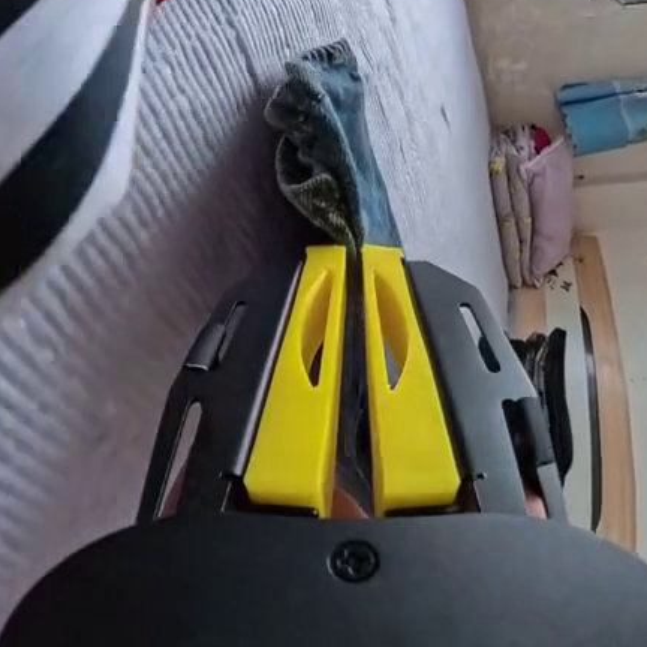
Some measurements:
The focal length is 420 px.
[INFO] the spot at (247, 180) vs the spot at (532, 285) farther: spot at (532, 285)
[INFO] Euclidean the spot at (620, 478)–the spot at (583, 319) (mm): 731
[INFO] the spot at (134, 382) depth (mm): 174
